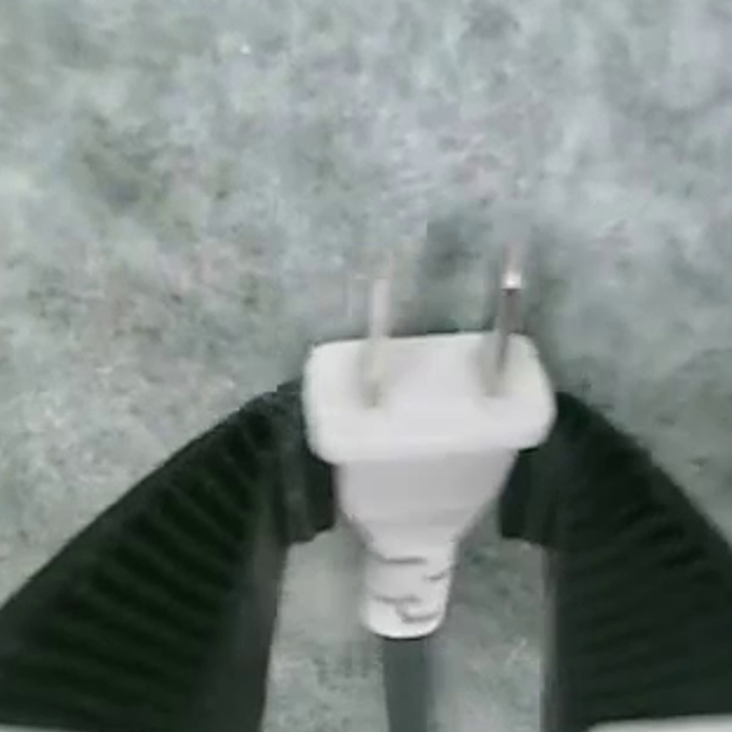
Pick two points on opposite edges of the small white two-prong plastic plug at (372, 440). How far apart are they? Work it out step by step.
True size ~ 2.3 cm
Endpoints: (303, 401), (486, 506)
Apparent size = sqrt((486 - 303)**2 + (506 - 401)**2) = 211 px
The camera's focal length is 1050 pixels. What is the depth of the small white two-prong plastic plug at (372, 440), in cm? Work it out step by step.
Depth = focal length * true size / apparent size = 1050 * 2.3 / 211 = 11.4 cm
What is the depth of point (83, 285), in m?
0.114
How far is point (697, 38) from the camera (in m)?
0.103
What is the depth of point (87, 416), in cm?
12.1
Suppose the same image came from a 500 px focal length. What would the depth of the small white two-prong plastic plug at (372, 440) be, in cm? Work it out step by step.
Depth = focal length * true size / apparent size = 500 * 2.3 / 211 = 5.5 cm
